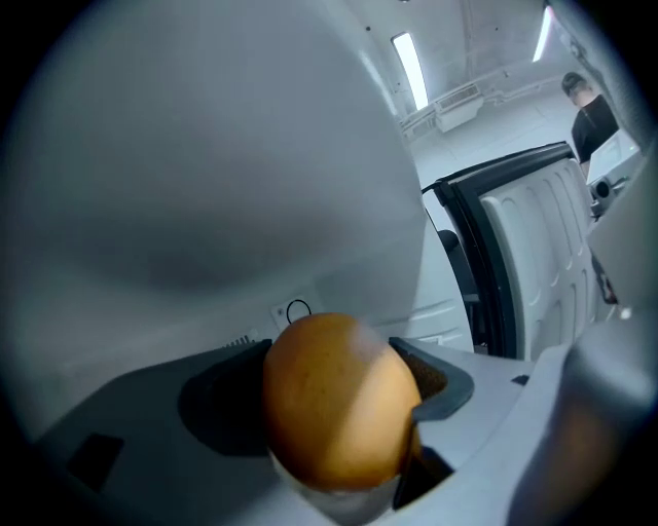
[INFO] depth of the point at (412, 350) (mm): 82
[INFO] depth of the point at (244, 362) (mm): 73
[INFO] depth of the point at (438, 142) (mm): 2158
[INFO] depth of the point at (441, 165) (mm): 2274
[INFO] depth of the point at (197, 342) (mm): 119
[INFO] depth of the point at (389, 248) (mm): 188
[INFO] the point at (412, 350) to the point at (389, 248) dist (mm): 131
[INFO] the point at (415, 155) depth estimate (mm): 2493
